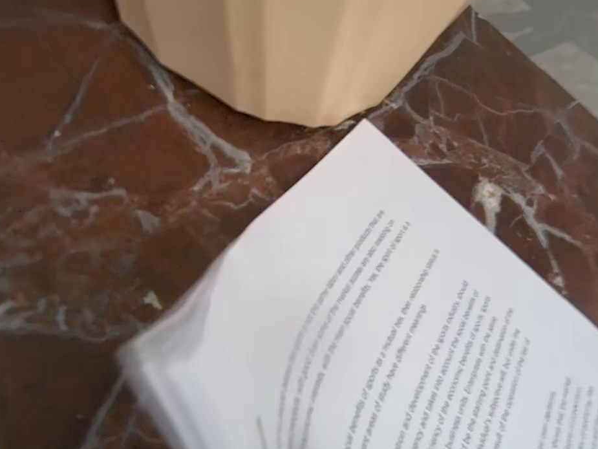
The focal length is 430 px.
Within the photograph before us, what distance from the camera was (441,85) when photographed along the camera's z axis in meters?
0.28

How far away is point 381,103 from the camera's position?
0.25 metres

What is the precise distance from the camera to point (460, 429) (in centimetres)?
16.0

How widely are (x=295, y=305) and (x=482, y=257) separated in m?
0.11

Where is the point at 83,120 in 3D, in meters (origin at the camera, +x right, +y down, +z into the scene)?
(-0.080, -0.035, 0.173)

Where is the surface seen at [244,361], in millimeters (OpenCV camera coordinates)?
(-18, 43, 142)

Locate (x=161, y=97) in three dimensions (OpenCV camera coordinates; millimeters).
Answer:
(-57, -49, 194)

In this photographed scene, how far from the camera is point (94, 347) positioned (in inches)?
5.21

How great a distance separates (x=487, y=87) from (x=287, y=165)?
0.608 ft

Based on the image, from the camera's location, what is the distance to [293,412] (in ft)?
0.46

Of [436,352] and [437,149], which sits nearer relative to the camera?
[436,352]

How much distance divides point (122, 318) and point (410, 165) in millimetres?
158

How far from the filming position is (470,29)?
341 millimetres

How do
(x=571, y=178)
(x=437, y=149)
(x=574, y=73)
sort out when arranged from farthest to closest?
(x=574, y=73), (x=571, y=178), (x=437, y=149)

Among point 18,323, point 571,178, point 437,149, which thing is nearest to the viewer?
point 18,323

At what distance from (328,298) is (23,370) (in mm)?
101

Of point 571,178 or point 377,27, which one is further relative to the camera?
point 571,178

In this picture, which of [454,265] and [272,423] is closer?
[272,423]

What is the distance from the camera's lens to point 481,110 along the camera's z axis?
28.8 centimetres

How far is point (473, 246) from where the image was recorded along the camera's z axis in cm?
21.7

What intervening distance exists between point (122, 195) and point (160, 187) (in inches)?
0.55

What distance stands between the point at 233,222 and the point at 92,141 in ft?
0.19

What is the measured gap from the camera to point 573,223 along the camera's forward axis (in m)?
0.26
